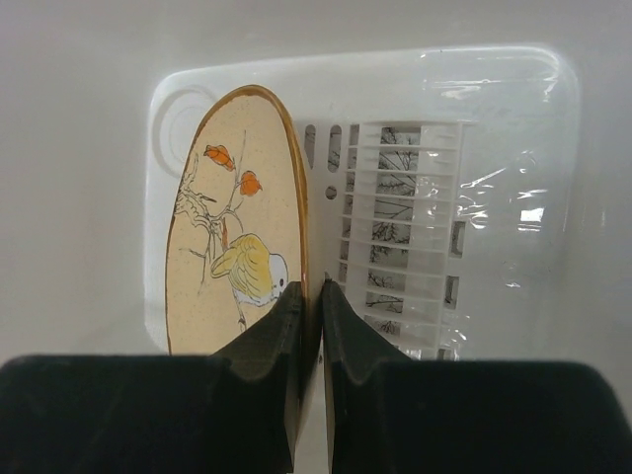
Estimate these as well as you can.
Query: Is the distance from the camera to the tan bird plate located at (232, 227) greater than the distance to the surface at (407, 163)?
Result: No
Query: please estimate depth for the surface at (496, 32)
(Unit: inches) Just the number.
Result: 8.0
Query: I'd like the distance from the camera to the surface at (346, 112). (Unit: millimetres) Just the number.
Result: 248
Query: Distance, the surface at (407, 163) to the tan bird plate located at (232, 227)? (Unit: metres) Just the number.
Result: 0.112
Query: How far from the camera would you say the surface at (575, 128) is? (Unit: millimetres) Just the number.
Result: 196
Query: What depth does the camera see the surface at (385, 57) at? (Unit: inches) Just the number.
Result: 9.2
